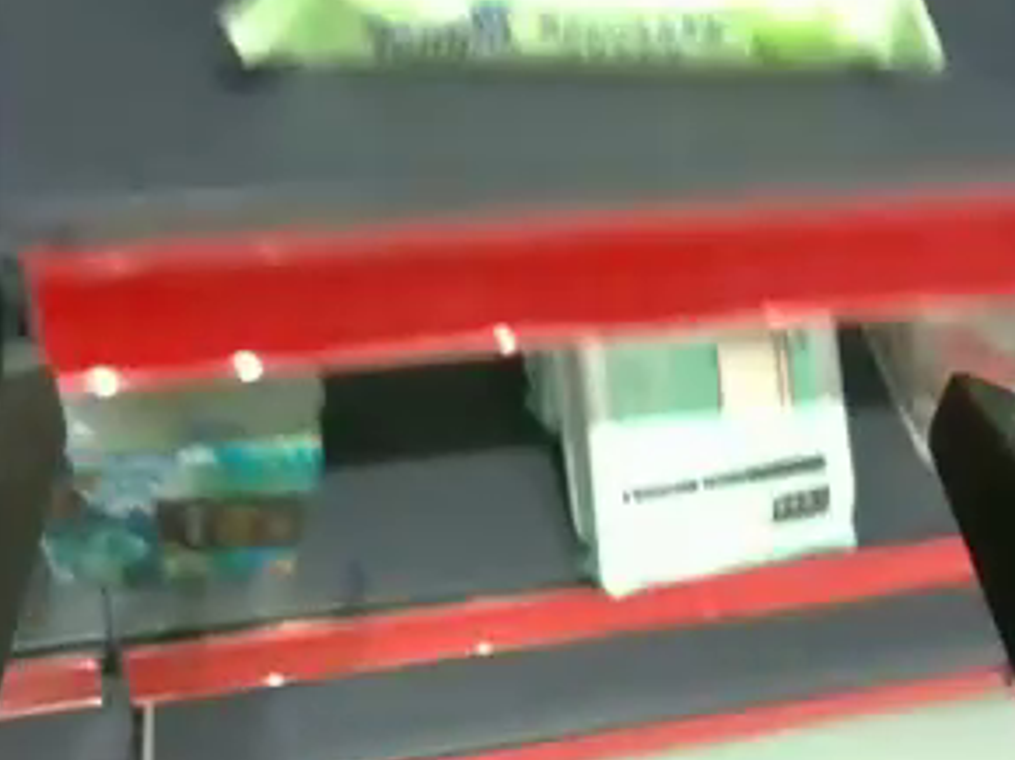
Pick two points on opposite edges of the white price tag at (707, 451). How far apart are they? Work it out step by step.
Physical span: about 18.8 cm
Edges: (564, 475), (847, 428)
Span in pixels = sqrt((847 - 564)^2 + (475 - 428)^2) = 287 px
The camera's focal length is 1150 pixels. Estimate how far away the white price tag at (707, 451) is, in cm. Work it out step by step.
Depth = focal length * physical span / span in pixels = 1150 * 18.8 / 287 = 75.3 cm
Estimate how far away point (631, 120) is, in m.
0.322
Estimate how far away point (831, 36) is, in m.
0.317
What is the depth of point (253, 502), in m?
0.589
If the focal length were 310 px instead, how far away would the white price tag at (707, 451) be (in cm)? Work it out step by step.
Depth = focal length * physical span / span in pixels = 310 * 18.8 / 287 = 20.3 cm
